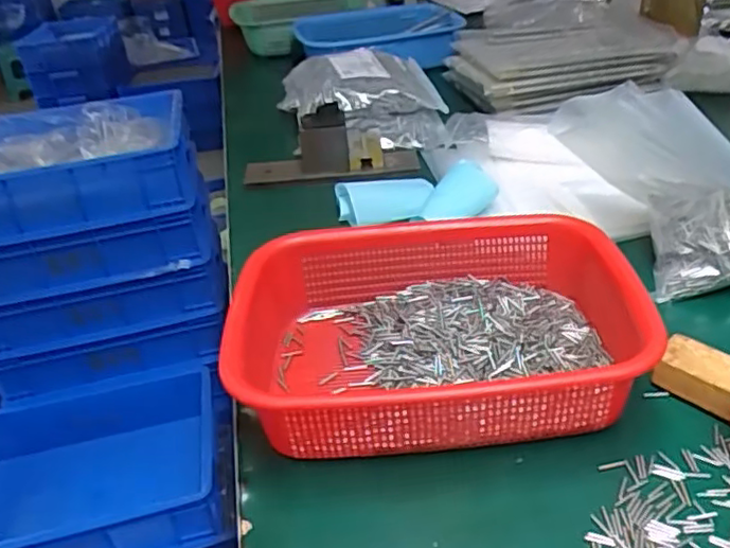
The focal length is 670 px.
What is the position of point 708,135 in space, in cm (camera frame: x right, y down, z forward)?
(27.6, -11.1, 51.5)

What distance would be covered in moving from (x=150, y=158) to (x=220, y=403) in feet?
1.536

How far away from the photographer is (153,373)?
1223 mm

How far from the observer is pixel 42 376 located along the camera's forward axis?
119.0cm

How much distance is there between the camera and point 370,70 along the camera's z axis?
91.9cm

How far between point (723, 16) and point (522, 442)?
1.097m

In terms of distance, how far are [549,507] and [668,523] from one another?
2.71 inches

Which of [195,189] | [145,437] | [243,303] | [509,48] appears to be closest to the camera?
[243,303]

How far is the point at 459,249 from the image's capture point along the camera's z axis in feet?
1.868

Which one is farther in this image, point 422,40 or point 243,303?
point 422,40

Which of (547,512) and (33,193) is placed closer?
(547,512)

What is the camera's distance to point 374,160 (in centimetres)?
84.6

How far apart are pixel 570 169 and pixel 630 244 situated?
0.146m

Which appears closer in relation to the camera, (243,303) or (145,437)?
(243,303)

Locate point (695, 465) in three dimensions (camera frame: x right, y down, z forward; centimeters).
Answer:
(21.2, 12.3, 41.5)

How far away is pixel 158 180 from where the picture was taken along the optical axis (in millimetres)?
1067

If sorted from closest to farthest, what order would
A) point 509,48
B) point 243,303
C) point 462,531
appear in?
point 462,531, point 243,303, point 509,48

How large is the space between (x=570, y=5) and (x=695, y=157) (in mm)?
587

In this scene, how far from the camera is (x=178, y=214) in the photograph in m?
1.099

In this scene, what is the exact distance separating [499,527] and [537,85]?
0.682 m

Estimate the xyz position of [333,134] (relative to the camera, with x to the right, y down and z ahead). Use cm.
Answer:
(-3.7, -16.8, 80.5)

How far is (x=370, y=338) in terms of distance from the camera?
543 mm

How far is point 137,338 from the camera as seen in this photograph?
1194mm
